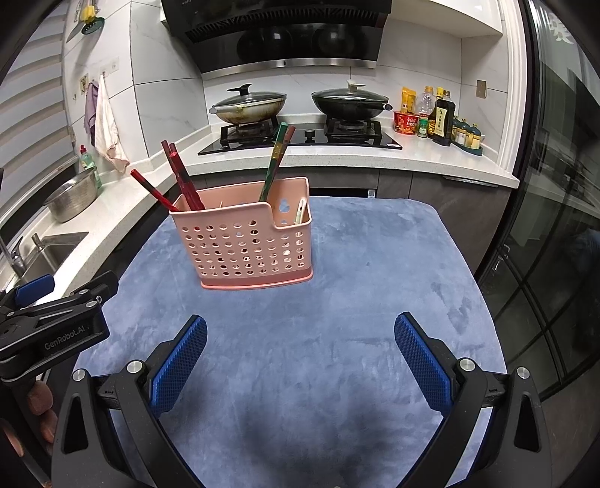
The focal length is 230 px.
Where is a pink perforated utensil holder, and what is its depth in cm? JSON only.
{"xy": [244, 243], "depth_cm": 30.0}
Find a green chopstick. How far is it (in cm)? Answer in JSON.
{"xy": [282, 129], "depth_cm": 19.9}
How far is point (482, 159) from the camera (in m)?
0.743
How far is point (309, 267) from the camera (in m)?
0.356
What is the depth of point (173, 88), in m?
0.714
